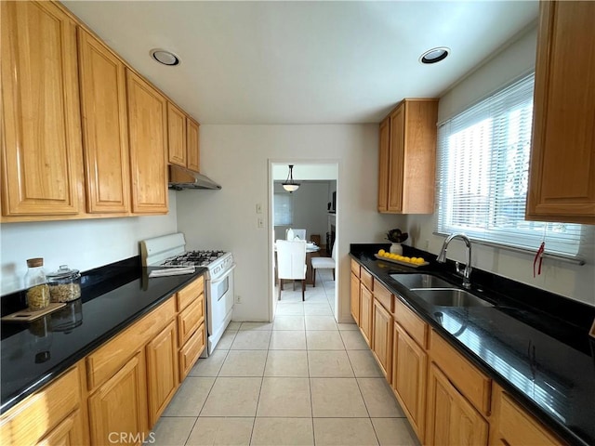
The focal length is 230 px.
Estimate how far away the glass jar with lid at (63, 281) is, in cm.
132.3
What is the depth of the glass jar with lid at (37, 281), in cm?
121.1
